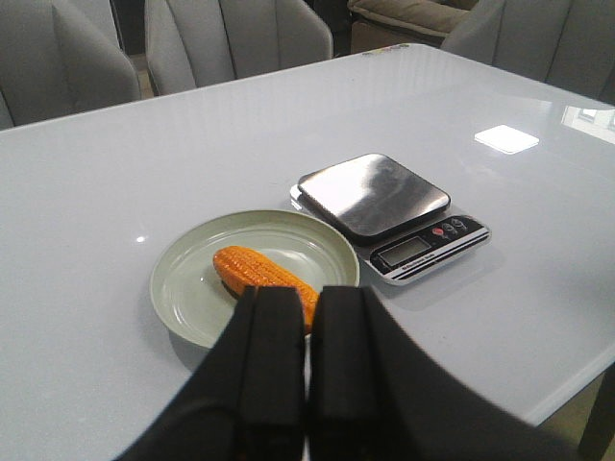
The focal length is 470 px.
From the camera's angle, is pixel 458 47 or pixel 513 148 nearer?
pixel 513 148

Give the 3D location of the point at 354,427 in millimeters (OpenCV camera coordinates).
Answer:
(7, 35, 76)

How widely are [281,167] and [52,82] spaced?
66.0 centimetres

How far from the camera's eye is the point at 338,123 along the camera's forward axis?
0.79 meters

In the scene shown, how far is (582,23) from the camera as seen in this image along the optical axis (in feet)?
3.29

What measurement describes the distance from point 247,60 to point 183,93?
402 mm

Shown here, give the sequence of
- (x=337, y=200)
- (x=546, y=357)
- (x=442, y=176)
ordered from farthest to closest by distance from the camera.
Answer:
1. (x=442, y=176)
2. (x=337, y=200)
3. (x=546, y=357)

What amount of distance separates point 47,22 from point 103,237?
69.5cm

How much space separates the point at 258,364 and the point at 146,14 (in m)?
1.19

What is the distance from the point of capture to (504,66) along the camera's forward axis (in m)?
1.13

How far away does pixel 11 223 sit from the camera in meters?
0.57

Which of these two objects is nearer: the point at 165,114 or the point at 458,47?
the point at 165,114

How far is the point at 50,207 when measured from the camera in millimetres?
597

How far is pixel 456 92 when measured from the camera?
90.1cm

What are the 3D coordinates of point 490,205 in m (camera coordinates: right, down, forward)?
(0.228, -0.005, 0.593)

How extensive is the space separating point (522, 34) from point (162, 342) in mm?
1040

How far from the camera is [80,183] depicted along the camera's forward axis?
64.2cm

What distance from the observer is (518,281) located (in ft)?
1.58

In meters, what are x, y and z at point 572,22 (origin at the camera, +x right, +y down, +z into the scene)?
(0.565, -0.400, 1.017)

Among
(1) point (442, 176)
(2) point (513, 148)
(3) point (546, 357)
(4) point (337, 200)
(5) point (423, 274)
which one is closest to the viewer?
(3) point (546, 357)

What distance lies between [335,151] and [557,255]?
1.093 feet

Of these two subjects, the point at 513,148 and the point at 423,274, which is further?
the point at 513,148

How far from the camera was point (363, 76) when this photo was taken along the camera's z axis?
0.98m
